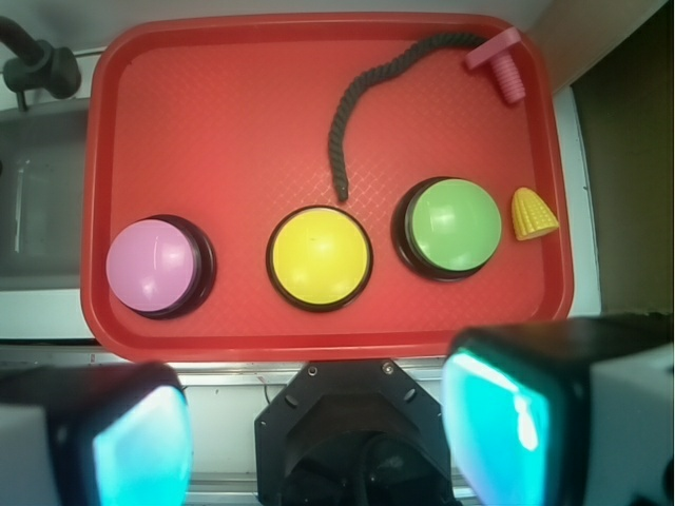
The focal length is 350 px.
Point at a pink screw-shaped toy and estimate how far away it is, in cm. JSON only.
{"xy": [501, 58], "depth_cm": 29.4}
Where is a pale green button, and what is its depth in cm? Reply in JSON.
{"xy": [454, 224], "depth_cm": 25.8}
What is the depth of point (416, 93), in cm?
30.4
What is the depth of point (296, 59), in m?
0.305
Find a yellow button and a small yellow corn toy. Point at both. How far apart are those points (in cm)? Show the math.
Yellow button: pixel (319, 256), depth: about 25.2 cm
Small yellow corn toy: pixel (533, 214), depth: about 27.3 cm
Gap across the image: about 17.6 cm
Depth gap = 27.3 - 25.2 = 2.1 cm
Total distance = sqrt(gap across the image^2 + depth gap^2) = sqrt(17.6^2 + 2.1^2) = 17.7 cm
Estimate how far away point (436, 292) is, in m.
0.289
